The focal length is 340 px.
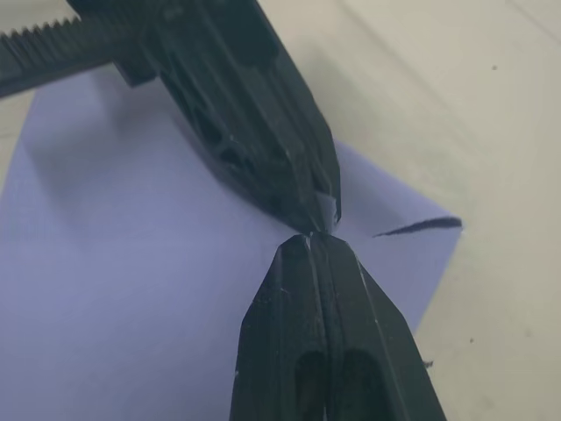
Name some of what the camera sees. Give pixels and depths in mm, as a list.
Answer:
- sheet [104,262]: 99 mm

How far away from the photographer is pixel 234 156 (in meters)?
0.094

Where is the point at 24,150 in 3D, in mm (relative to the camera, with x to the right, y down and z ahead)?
(-83, -18, 109)

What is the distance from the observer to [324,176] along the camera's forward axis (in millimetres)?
96

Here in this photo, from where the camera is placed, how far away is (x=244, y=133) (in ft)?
0.291

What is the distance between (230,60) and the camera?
0.283 feet

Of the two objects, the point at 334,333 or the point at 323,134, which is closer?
the point at 334,333

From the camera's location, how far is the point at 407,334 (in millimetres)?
63

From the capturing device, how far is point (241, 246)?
0.341ft

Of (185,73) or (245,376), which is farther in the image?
(185,73)

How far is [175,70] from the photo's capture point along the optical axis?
0.090 metres

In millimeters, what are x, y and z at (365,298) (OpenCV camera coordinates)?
(17, 18, 67)

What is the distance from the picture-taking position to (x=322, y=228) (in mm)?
98

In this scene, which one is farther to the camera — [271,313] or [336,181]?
[336,181]

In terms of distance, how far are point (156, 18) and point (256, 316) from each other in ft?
0.256

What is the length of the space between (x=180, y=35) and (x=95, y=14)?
0.022 m

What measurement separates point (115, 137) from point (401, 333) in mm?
101
